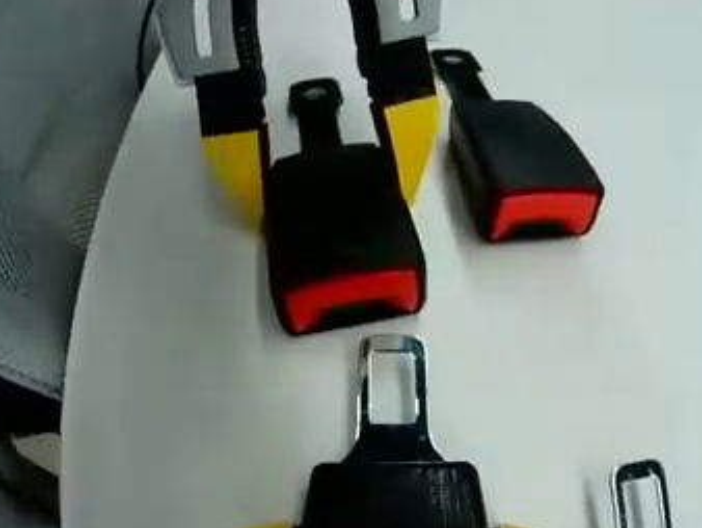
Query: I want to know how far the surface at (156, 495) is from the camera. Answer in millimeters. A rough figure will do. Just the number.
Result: 128
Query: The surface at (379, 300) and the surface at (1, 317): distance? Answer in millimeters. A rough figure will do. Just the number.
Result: 168
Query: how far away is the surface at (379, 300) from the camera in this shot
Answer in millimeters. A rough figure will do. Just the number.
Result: 149
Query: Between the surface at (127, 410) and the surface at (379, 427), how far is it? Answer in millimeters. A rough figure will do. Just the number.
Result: 97
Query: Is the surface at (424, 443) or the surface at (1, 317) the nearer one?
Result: surface at (424, 443)
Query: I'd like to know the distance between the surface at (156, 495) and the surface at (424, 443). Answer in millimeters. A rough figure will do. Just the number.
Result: 96
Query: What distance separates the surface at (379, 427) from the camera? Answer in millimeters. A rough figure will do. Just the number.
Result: 133
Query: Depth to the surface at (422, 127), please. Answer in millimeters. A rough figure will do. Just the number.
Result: 164
